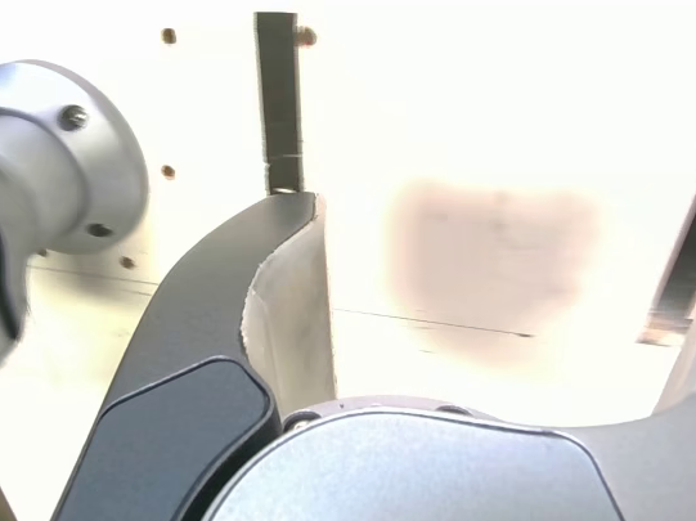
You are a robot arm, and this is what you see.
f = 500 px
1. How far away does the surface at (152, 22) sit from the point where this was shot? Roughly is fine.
22 centimeters
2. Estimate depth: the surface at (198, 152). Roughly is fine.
24 centimeters
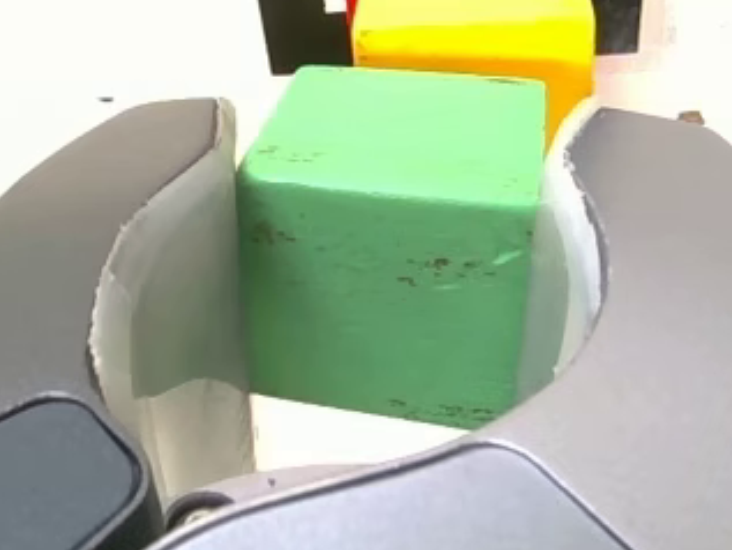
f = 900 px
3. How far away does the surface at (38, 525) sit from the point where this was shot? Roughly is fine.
6 centimeters
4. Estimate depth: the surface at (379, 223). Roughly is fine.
11 centimeters
